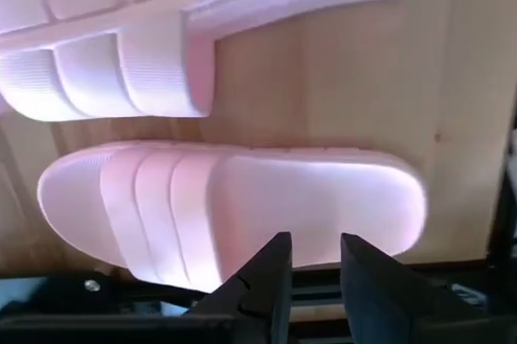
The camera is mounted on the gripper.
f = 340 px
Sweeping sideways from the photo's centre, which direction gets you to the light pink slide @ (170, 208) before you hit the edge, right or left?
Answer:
Left
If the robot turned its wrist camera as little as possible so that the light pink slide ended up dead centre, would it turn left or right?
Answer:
Left
